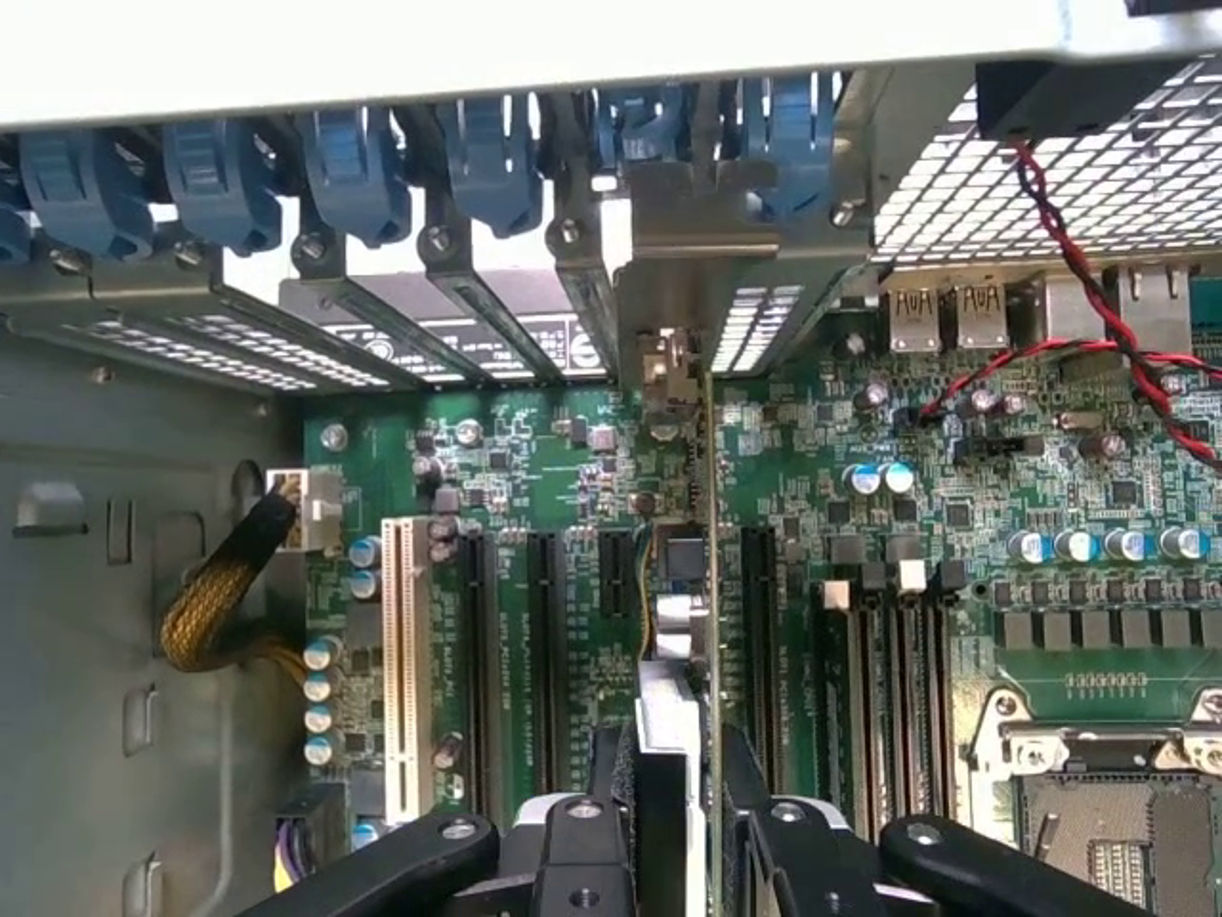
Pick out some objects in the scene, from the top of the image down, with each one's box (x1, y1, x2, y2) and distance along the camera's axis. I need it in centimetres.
1. blue plastic clip: [743, 73, 834, 220], 9.7 cm
2. blue plastic clip: [598, 84, 685, 166], 10.3 cm
3. blue plastic clip: [437, 96, 542, 239], 10.2 cm
4. blue plastic clip: [298, 107, 412, 248], 10.1 cm
5. blue plastic clip: [162, 118, 283, 256], 10.4 cm
6. blue plastic clip: [19, 130, 155, 262], 10.5 cm
7. red and black wire: [920, 141, 1222, 472], 10.8 cm
8. green motherboard: [306, 355, 1222, 917], 20.6 cm
9. white PCI slot: [382, 518, 433, 825], 21.2 cm
10. black PCIe slot: [741, 527, 785, 793], 21.3 cm
11. black RAM slot: [598, 529, 640, 617], 21.3 cm
12. black PCIe slot: [527, 533, 569, 795], 21.4 cm
13. black PCIe slot: [456, 535, 504, 818], 21.6 cm
14. blue capacitor: [348, 535, 382, 569], 22.0 cm
15. blue capacitor: [348, 569, 380, 602], 21.9 cm
16. blue capacitor: [351, 821, 380, 852], 21.4 cm

